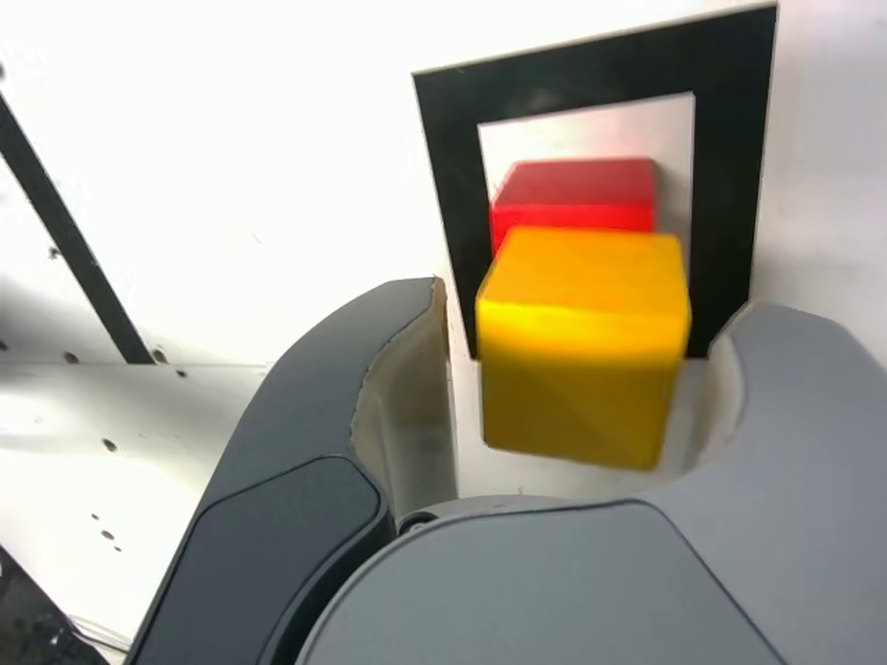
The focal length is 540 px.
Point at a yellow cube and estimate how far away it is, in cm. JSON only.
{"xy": [584, 311], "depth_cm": 10.1}
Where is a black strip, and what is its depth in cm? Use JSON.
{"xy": [42, 186], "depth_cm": 23.3}
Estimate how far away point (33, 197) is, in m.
0.238
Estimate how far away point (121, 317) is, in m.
0.265
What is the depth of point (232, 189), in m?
0.207
